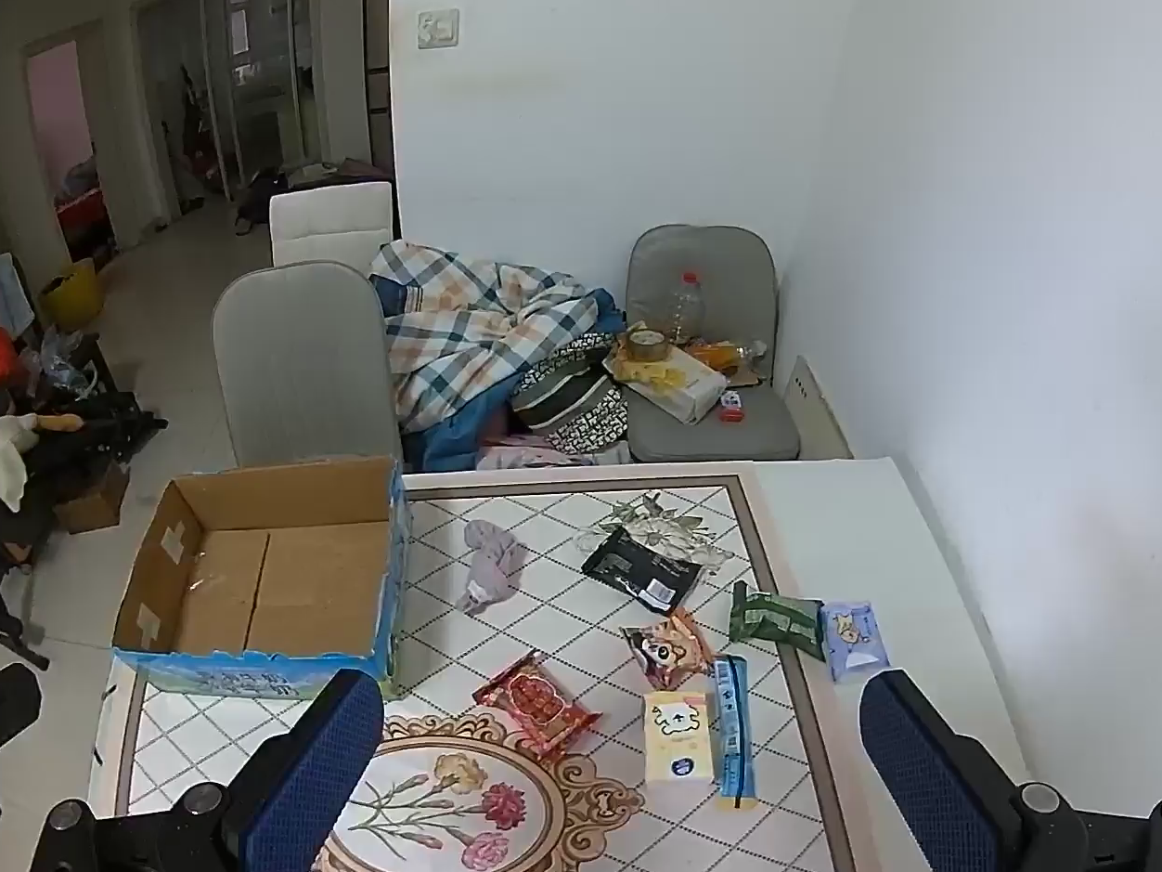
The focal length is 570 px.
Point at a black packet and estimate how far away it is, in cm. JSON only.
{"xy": [659, 581], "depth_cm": 64.3}
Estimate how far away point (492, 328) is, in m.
1.193
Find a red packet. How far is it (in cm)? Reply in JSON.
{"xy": [524, 690], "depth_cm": 53.5}
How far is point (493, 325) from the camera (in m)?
1.198
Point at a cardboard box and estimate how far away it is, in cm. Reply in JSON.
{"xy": [266, 581], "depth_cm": 59.3}
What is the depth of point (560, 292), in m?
1.226
